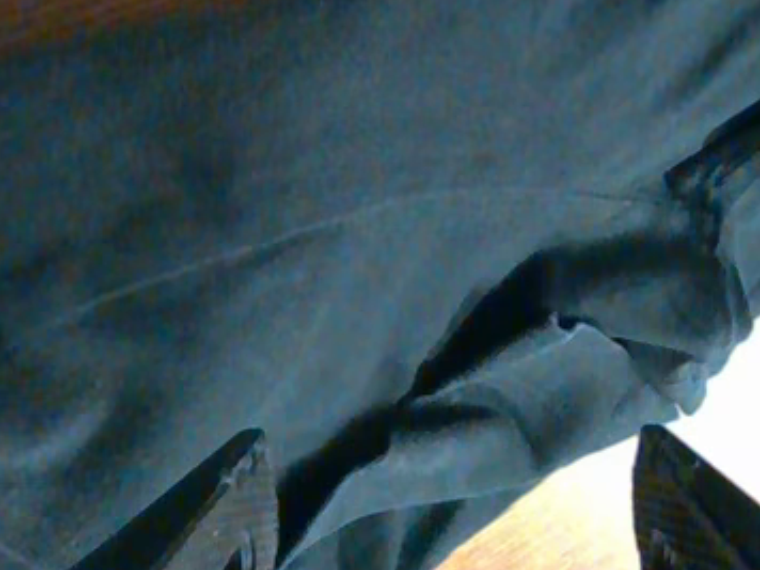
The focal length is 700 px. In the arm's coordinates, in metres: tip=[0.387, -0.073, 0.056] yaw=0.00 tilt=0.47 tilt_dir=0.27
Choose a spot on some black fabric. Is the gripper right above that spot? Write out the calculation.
Black fabric: at (393, 218)
Where the gripper would land: (330, 295)
Offset right in the image ≈ 0.016 m
Offset up in the image ≈ 0.014 m
Image right, in the arm's axes = (cos(yaw), sin(yaw)) = (cos(0.00), sin(0.00)) = (1.000, 0.000)
Image up, in the arm's axes = (-sin(yaw), cos(yaw)) = (0.000, 1.000)
Move = offset right × image right + offset up × image up = 0.016 × (1.000, 0.000) + 0.014 × (0.000, 1.000) = (0.016, 0.014) m
Goal = tip + move = (0.387, -0.073) + (0.016, 0.014) = (0.403, -0.059) m
Distance to move = √(0.016² + 0.014²) = 0.021 m
Lined up (within 0.02 m)? 0.021 ≥ 0.02, so no
